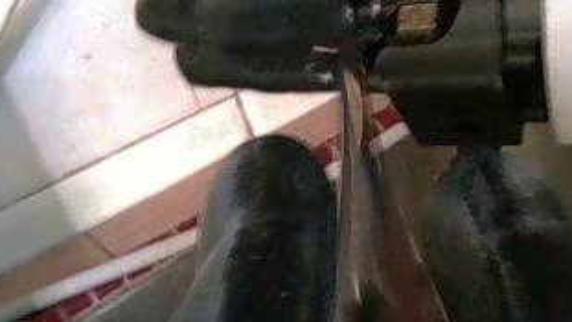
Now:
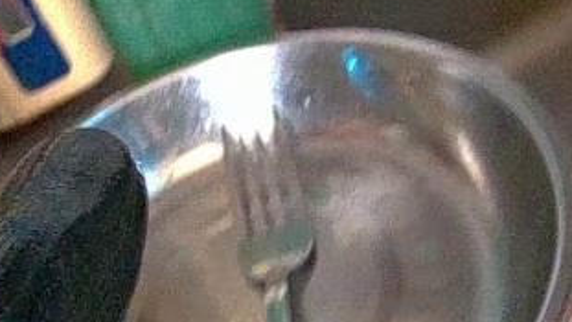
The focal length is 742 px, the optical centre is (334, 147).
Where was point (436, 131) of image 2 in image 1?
out of view
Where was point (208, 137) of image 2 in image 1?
out of view
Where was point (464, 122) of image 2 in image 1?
out of view
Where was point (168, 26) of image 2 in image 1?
out of view
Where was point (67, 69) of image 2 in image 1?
out of view
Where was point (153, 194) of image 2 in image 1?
out of view
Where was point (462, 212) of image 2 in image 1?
out of view
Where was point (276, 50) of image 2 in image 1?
out of view
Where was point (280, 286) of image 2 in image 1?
out of view
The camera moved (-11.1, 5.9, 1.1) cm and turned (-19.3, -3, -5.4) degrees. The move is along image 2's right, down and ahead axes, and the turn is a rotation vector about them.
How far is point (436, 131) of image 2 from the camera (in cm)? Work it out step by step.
Match in image 1: out of view, so can't triangulate
Estimated depth ~ 22.3 cm
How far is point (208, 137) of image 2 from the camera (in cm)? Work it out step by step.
Match in image 1: out of view, so can't triangulate
Estimated depth ~ 24.6 cm
